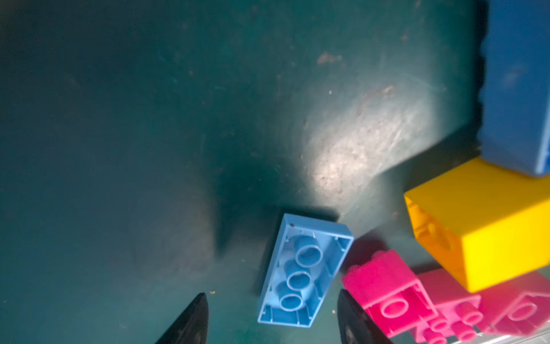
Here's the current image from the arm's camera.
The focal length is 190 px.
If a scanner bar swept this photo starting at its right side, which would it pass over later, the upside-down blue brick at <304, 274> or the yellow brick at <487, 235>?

The upside-down blue brick.

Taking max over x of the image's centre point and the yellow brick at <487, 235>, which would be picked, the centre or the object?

The object.

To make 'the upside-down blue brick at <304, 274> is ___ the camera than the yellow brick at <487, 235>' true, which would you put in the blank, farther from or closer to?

Farther from.

